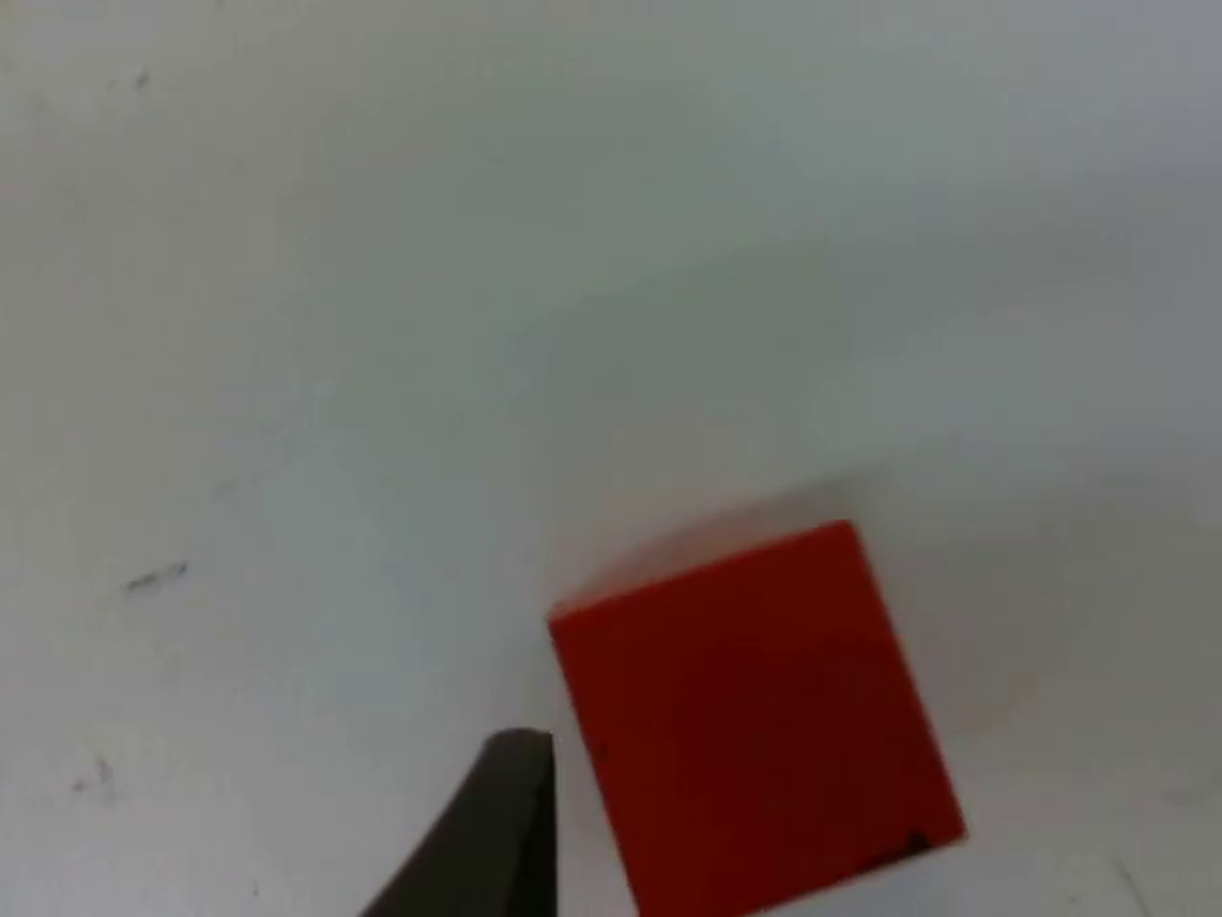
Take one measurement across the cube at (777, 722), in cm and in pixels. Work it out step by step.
Real size ≈ 5.0 cm
Edge pixels: (598, 781), (912, 678)
Size in the image = sqrt((912 - 598)^2 + (781 - 678)^2) = 330 px
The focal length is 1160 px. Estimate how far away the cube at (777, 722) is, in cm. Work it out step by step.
Depth = focal length * real size / size in the image = 1160 * 5.0 / 330 = 17.6 cm
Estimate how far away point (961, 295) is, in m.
0.240
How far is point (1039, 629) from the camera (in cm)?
23.3
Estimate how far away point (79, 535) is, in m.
0.216
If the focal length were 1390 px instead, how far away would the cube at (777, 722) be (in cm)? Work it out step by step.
Depth = focal length * real size / size in the image = 1390 * 5.0 / 330 = 21.1 cm
